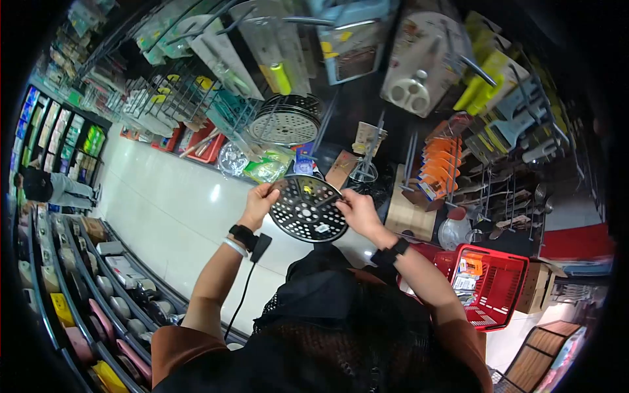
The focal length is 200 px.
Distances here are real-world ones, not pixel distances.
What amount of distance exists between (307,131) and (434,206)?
23.83 inches

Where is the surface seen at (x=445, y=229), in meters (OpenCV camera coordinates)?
(0.709, 0.199, 0.910)

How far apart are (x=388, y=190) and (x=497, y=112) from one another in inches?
31.60

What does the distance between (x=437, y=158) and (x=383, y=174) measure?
568mm

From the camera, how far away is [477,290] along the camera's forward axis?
0.64m

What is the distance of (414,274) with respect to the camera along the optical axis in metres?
0.30

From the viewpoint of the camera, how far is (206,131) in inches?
46.50

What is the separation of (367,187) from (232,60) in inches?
34.79

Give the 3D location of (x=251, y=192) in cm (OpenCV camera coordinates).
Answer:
(-14.6, -0.1, 45.5)

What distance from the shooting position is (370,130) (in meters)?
0.54

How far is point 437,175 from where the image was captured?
1.573 feet

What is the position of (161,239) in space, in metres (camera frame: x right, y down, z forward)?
(-1.359, 0.420, 1.384)

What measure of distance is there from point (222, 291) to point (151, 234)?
1.64 m

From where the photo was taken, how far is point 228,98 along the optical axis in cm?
55.2

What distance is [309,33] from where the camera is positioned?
0.984ft

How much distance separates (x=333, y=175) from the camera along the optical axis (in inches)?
43.85

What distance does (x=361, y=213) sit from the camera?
15.04 inches

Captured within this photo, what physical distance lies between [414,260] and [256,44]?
473 mm
